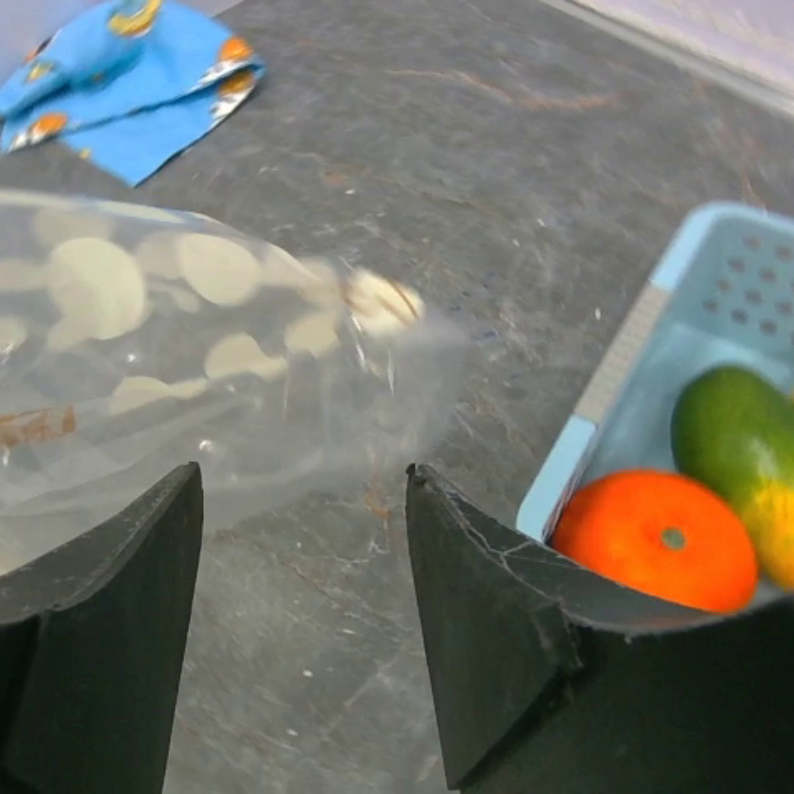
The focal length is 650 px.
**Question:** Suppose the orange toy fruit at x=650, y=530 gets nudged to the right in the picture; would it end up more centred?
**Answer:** No.

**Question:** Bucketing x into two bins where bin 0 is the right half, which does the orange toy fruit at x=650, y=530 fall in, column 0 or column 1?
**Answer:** Column 0.

